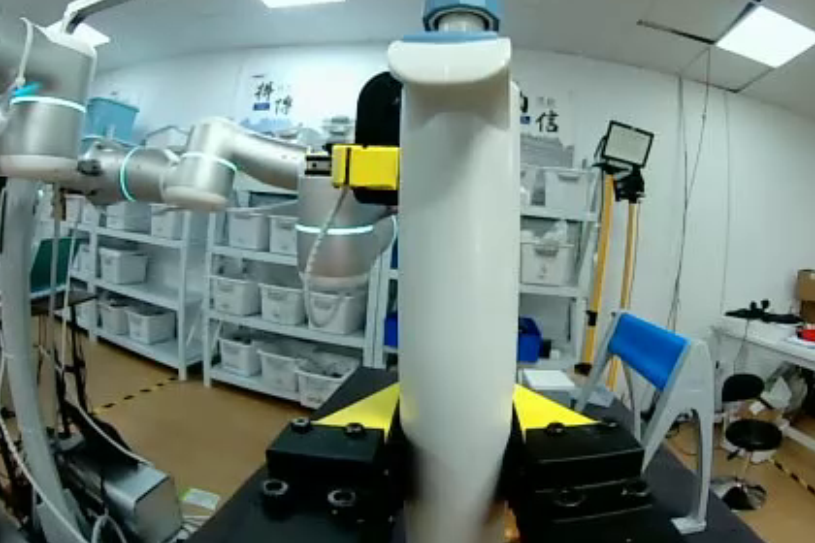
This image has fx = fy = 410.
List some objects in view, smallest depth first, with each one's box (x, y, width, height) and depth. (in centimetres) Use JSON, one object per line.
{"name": "blue and white chair", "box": [572, 312, 144, 221], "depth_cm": 38.6}
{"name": "white storage bin", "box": [520, 240, 54, 45], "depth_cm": 213.3}
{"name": "white storage bin", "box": [543, 167, 49, 46], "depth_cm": 220.3}
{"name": "white storage bin", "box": [307, 291, 60, 43], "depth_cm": 220.5}
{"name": "white storage bin", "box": [210, 275, 50, 41], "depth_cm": 225.6}
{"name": "white storage bin", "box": [260, 283, 45, 43], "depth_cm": 226.8}
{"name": "white storage bin", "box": [151, 206, 35, 34], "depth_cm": 229.2}
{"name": "white storage bin", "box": [217, 335, 45, 41], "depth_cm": 231.3}
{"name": "white storage bin", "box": [268, 215, 29, 41], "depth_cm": 233.0}
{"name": "white storage bin", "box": [227, 208, 43, 42], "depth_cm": 234.1}
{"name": "white storage bin", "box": [99, 246, 48, 39], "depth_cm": 234.2}
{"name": "white storage bin", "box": [97, 299, 31, 36], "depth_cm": 234.2}
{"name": "white storage bin", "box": [126, 304, 51, 39], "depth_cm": 235.7}
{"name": "white storage bin", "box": [105, 202, 46, 31], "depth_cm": 240.2}

